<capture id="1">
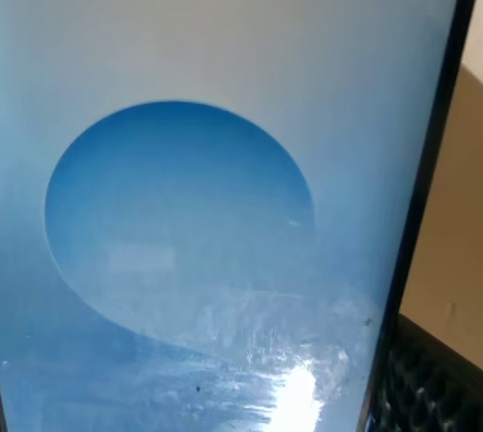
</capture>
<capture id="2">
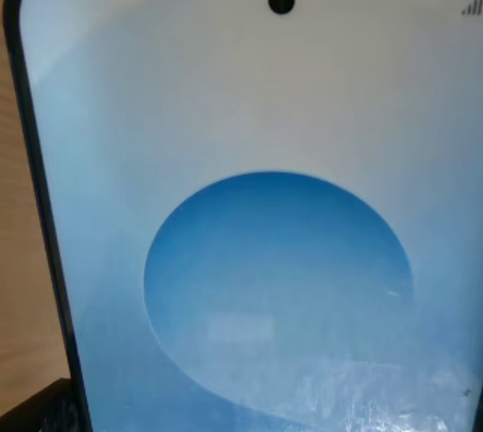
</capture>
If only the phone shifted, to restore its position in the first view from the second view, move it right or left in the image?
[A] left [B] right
A

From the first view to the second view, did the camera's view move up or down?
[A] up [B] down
A

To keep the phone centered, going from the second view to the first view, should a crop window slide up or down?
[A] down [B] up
B

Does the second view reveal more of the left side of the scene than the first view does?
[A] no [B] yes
B

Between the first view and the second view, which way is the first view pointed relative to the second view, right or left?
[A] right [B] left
A

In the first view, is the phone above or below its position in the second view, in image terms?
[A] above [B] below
A

